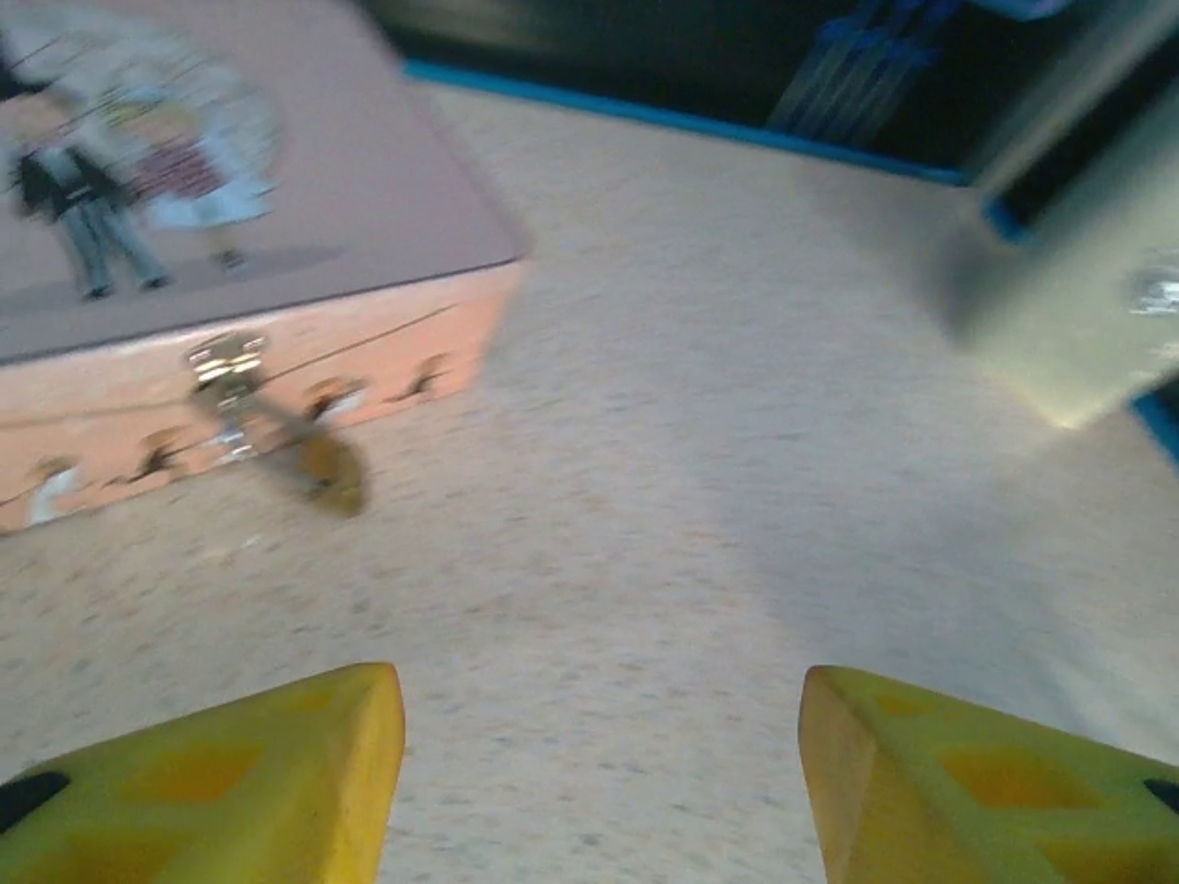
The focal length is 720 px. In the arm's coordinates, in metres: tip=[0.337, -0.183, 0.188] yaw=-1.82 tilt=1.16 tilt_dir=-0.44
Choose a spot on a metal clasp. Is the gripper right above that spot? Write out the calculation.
Metal clasp: at (227, 363)
Going straight down, the gripper lands at: (371, 859)
Gap right in the image ≈ -0.081 m
Gap up in the image ≈ 0.123 m
Image right, in the arm's axes = (cos(yaw), sin(yaw)) = (cos(-1.82), sin(-1.82)) = (-0.247, -0.969)
Image up, in the arm's axes = (-sin(yaw), cos(yaw)) = (0.969, -0.247)
Move = gap right * image right + gap up * image up = -0.081 * (-0.247, -0.969) + 0.123 * (0.969, -0.247) = (0.139, 0.048) m
Goal = tip + move = (0.337, -0.183) + (0.139, 0.048) = (0.476, -0.135) m
Length of the move = sqrt(0.139^2 + 0.048^2) = 0.147 m
Lined up (within 0.02 m)? 0.147 >= 0.02, so no
